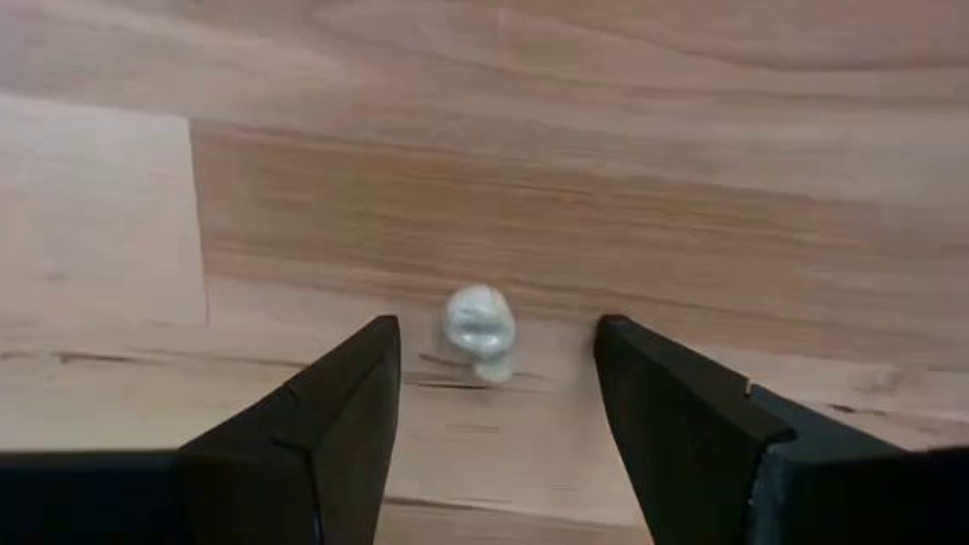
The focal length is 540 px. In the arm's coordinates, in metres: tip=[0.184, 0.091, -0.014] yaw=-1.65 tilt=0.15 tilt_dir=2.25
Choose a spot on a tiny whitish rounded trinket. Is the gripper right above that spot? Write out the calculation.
Tiny whitish rounded trinket: pixel (479, 326)
Going straight down, the gripper lands at: (507, 335)
Gap right in the picture ≈ -0.005 m
Gap up in the picture ≈ 0.005 m
Picture right, in the arm's axes = (cos(yaw), sin(yaw)) = (cos(-1.65), sin(-1.65)) = (-0.079, -0.997)
Picture up, in the arm's axes = (-sin(yaw), cos(yaw)) = (0.997, -0.079)
Move = gap right × picture right + gap up × picture up = -0.005 × (-0.079, -0.997) + 0.005 × (0.997, -0.079) = (0.005, 0.005) m
Target = tip + move = (0.184, 0.091) + (0.005, 0.005) = (0.189, 0.096) m
Length of the move = √(0.005² + 0.005²) = 0.007 m
Lined up (within 0.02 m)? 0.007 < 0.02, so yes
